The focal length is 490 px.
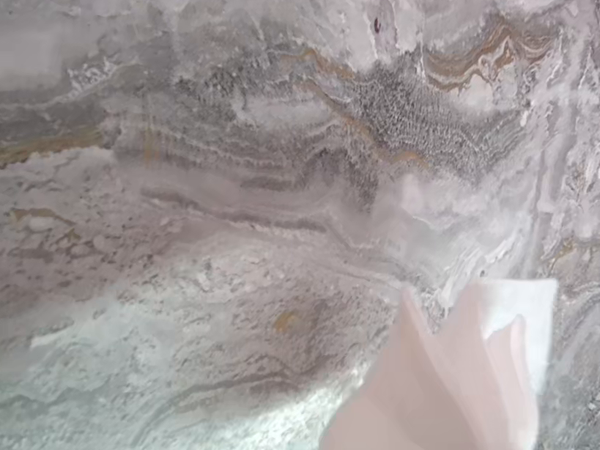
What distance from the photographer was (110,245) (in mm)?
157

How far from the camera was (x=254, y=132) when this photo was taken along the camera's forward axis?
6.69 inches

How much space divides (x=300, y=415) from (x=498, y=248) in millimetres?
109

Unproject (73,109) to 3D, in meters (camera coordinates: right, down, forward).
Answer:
(-0.059, -0.030, 0.152)

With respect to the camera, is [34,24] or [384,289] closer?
[34,24]

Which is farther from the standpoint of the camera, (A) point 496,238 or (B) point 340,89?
(A) point 496,238

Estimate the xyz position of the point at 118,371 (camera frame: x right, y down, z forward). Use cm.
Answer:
(-5.0, 4.0, 15.9)

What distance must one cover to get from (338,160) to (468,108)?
0.219 ft

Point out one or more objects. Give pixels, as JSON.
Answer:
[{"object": "white folded wipe", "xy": [421, 409]}]

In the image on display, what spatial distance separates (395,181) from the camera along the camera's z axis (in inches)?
7.50

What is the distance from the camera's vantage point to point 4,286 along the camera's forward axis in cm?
14.9

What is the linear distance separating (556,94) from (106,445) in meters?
0.225

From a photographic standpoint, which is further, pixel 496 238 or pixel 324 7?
pixel 496 238

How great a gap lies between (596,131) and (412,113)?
0.119 meters

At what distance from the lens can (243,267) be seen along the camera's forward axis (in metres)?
0.171

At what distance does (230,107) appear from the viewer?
0.548 ft

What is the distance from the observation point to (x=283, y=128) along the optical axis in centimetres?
17.4

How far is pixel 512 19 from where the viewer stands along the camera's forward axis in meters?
0.209
